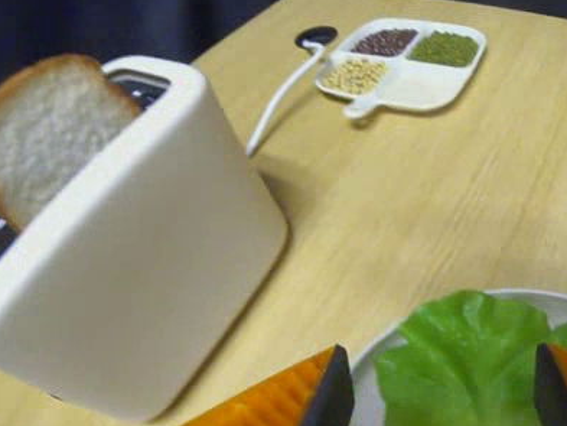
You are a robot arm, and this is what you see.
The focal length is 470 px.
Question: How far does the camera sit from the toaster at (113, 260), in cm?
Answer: 22.5 cm

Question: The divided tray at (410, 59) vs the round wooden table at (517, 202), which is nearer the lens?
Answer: the round wooden table

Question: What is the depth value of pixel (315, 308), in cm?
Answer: 32.2 cm

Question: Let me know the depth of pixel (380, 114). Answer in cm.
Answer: 42.5 cm

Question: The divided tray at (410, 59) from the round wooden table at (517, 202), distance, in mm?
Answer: 220 mm

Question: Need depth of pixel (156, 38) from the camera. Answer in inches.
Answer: 34.0 in

